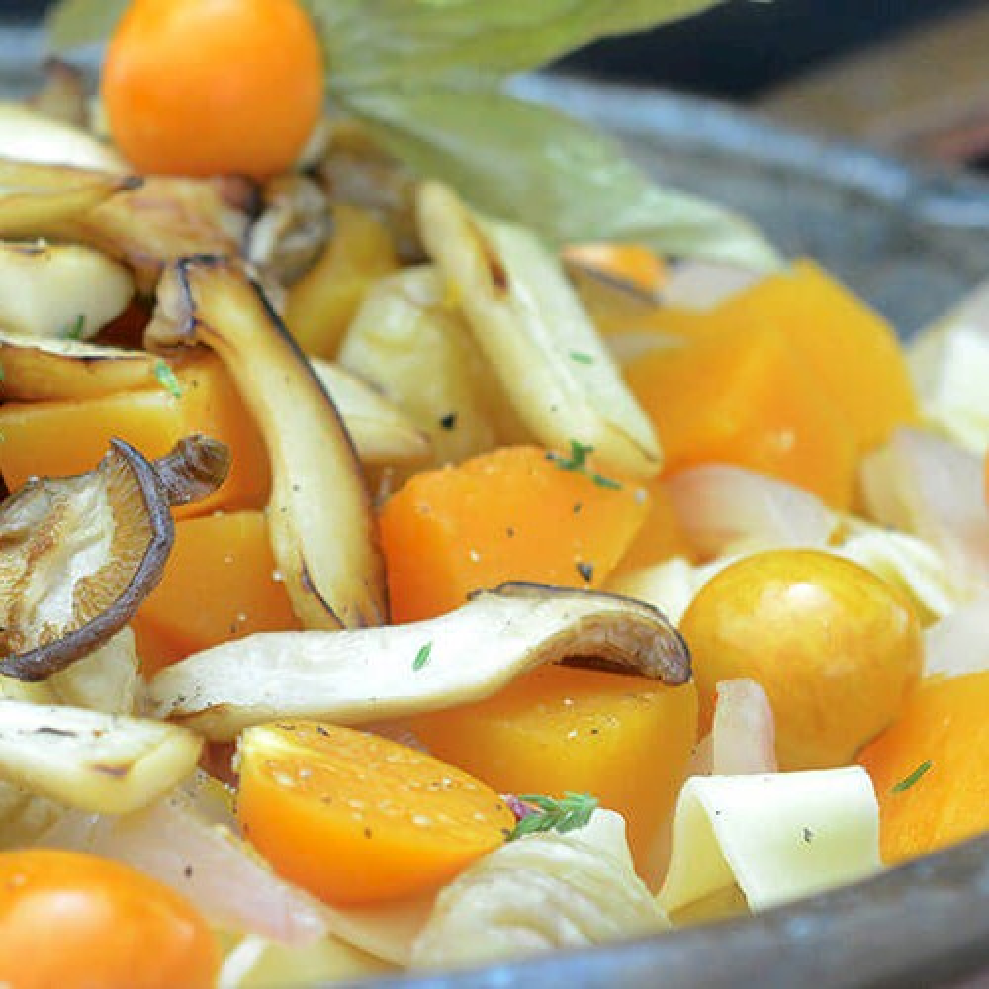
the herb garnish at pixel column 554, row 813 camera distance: 18.2 centimetres
